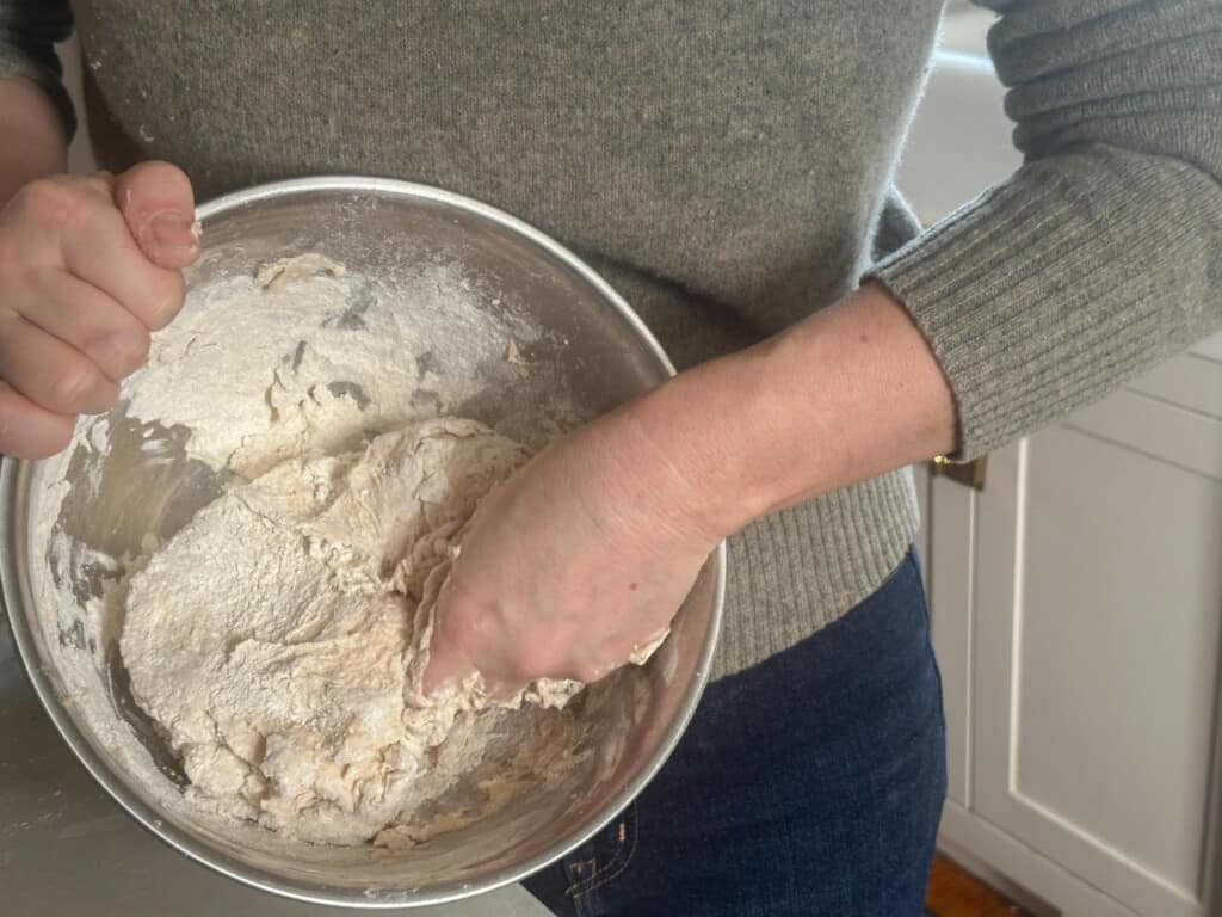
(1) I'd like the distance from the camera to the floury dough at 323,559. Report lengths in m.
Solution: around 0.662 meters
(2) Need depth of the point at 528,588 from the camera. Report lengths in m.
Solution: around 0.612 meters
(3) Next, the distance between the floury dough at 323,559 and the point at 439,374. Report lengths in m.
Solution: around 0.082 meters
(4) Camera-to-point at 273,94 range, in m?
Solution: around 0.633 meters
